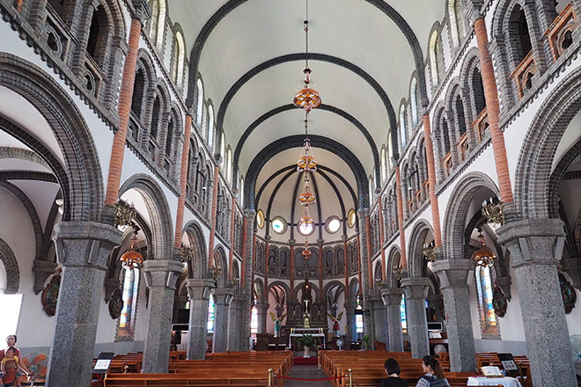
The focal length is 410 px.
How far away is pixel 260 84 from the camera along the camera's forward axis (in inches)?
877

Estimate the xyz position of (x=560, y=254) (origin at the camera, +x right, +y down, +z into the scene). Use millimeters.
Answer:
(4985, 1135, 7240)

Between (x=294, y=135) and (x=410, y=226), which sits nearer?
(x=410, y=226)

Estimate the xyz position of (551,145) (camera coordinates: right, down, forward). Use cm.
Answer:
(480, -87, 732)

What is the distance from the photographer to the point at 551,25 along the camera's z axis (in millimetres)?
7513

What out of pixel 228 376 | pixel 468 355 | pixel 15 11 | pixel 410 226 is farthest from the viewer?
pixel 410 226

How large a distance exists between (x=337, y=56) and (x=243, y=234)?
12504 millimetres

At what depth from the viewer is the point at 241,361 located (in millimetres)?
12109

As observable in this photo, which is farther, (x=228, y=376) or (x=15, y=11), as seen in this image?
(x=228, y=376)

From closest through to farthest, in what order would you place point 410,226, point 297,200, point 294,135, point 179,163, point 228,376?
point 228,376 → point 179,163 → point 410,226 → point 294,135 → point 297,200

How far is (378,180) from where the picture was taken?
947 inches

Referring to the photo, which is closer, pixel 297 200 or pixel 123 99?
pixel 123 99

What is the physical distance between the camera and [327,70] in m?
21.7

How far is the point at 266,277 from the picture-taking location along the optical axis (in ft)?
105

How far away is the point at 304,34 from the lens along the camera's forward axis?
19347 millimetres

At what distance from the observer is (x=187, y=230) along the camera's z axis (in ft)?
48.6

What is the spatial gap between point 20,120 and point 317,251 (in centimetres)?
2829

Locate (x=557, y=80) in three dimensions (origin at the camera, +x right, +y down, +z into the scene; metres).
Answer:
(4.69, -1.97, 7.06)

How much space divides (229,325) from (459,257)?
13.8m

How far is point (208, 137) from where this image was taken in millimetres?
19089

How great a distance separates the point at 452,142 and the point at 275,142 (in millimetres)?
17824

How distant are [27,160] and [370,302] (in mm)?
19123

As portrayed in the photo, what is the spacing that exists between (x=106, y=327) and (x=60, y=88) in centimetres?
1238
